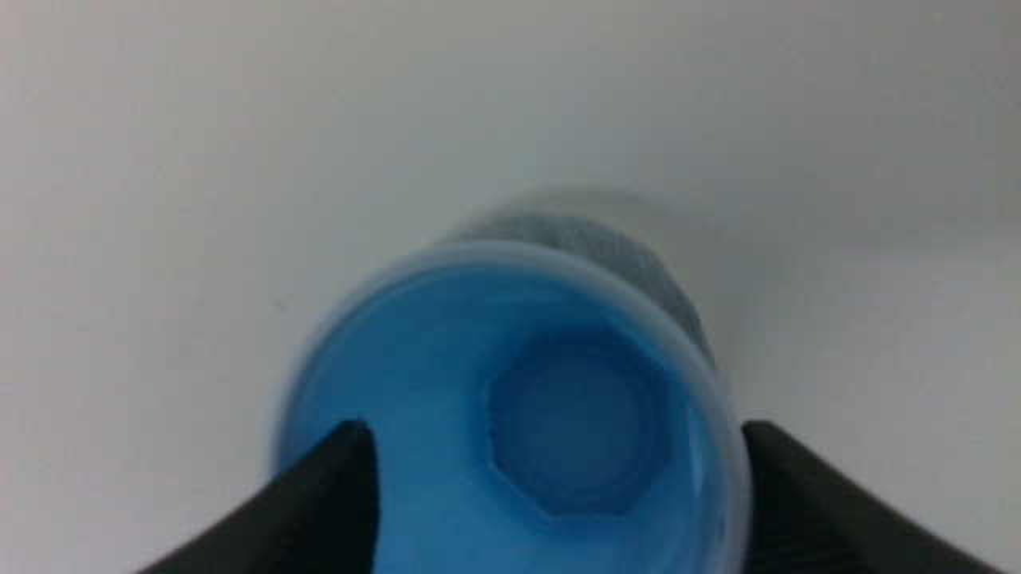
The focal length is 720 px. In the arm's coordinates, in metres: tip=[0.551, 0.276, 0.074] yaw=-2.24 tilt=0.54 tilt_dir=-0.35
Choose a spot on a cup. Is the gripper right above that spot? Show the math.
Cup: at (527, 423)
Going straight down, the gripper lands at: (579, 460)
Gap right in the image ≈ -0.012 m
Gap up in the image ≈ 0.009 m
Image right, in the arm's axes = (cos(yaw), sin(yaw)) = (cos(-2.24), sin(-2.24)) = (-0.620, -0.784)
Image up, in the arm's axes = (-sin(yaw), cos(yaw)) = (0.784, -0.620)
Move = gap right * image right + gap up * image up = -0.012 * (-0.620, -0.784) + 0.009 * (0.784, -0.620) = (0.014, 0.004) m
Target = tip + move = (0.551, 0.276) + (0.014, 0.004) = (0.565, 0.280) m
Length of the move = sqrt(0.014^2 + 0.004^2) = 0.015 m
Lined up (within 0.02 m)? 0.015 < 0.02, so yes
